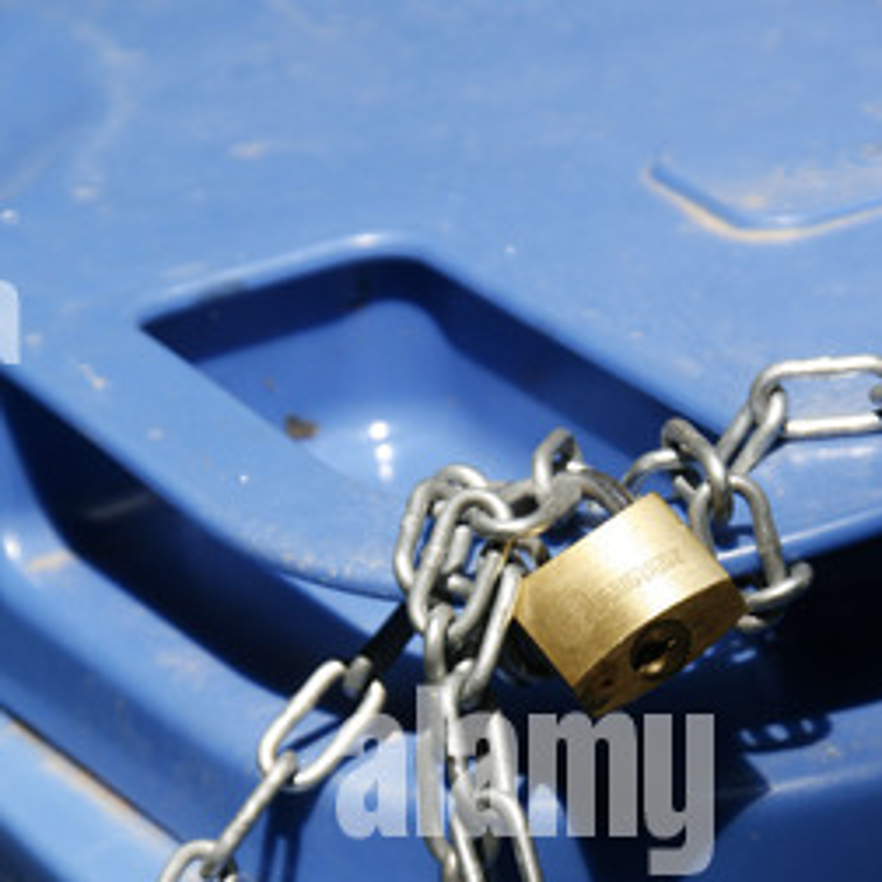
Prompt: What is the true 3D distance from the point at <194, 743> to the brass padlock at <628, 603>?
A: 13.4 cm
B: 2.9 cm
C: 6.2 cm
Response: A

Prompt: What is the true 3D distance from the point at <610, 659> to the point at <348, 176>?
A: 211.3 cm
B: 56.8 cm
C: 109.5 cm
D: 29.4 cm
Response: D

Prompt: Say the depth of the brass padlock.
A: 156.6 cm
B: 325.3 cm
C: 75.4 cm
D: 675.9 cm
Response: C

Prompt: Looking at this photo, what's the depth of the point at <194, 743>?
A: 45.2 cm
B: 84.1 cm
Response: B

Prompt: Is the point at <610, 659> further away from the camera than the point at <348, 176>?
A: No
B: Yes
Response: A

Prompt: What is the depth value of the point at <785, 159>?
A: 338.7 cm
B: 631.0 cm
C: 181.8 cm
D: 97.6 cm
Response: D

